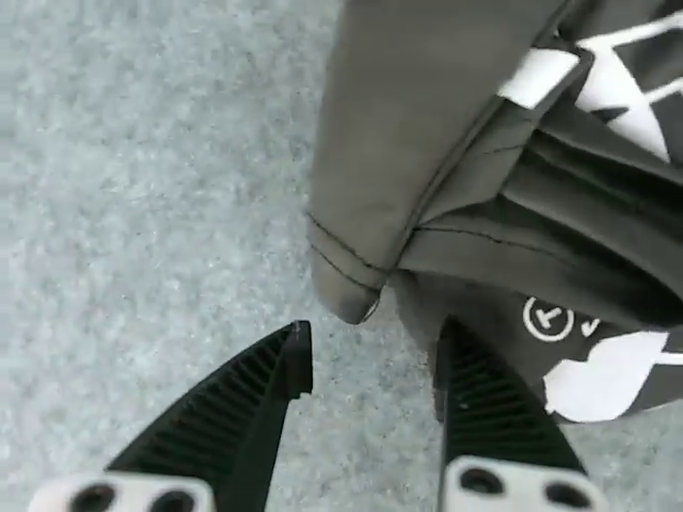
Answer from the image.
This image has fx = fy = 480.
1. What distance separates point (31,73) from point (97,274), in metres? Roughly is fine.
0.07 metres.
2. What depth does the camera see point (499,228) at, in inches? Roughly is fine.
5 inches.
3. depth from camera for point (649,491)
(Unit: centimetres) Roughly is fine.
16 centimetres.
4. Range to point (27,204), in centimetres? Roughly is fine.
17 centimetres.
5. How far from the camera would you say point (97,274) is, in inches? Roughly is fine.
7 inches.
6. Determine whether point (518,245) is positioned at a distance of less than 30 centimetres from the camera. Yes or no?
Yes.
